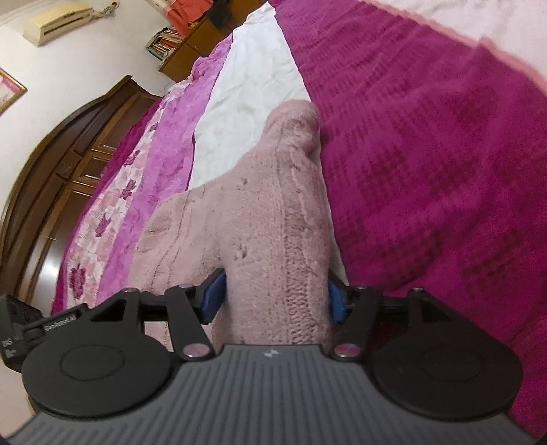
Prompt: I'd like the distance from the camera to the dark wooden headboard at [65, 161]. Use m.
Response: 1.082

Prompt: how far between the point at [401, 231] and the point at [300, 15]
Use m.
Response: 0.651

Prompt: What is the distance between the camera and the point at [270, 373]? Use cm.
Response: 4.9

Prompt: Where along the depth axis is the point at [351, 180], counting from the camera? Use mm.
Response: 173

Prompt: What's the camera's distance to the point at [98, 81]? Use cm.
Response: 149.8

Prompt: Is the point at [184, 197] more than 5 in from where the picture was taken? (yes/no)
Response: yes

